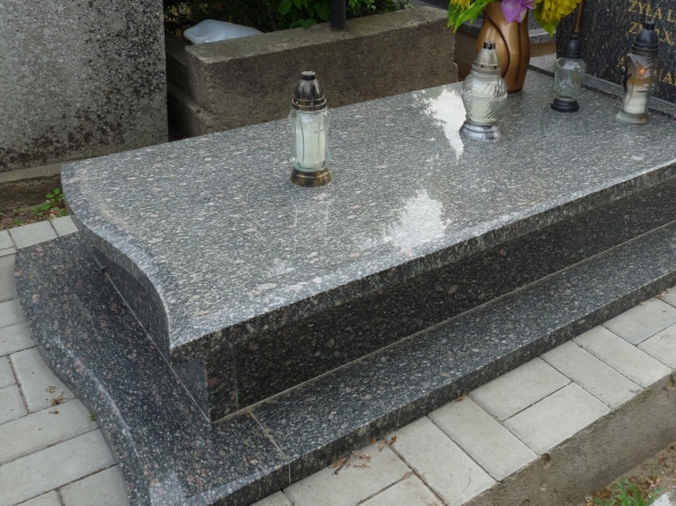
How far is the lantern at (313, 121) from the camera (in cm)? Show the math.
Edges: (308, 71), (310, 186)
Real size ≈ 25.4 cm
Size in pixels = √((310 - 308)² + (186 - 71)²) = 115 px
Focal length ≈ 720 px
Depth = focal length · real size / size in pixels = 720 · 25.4 / 115 = 159.0 cm
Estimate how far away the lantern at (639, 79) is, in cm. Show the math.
Edges: (648, 20), (632, 124)
Real size ≈ 30.1 cm
Size in pixels = √((648 - 632)² + (124 - 20)²) = 105 px
Depth = focal length · real size / size in pixels = 720 · 30.1 / 105 = 206.4 cm
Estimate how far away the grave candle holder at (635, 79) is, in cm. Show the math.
Edges: (648, 20), (633, 123)
Real size ≈ 30.0 cm
Size in pixels = √((648 - 633)² + (123 - 20)²) = 104 px
Depth = focal length · real size / size in pixels = 720 · 30.0 / 104 = 207.7 cm
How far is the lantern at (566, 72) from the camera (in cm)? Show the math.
Edges: (574, 32), (565, 112)
Real size ≈ 23.3 cm
Size in pixels = √((574 - 565)² + (112 - 32)²) = 81 px
Depth = focal length · real size / size in pixels = 720 · 23.3 / 81 = 207.1 cm
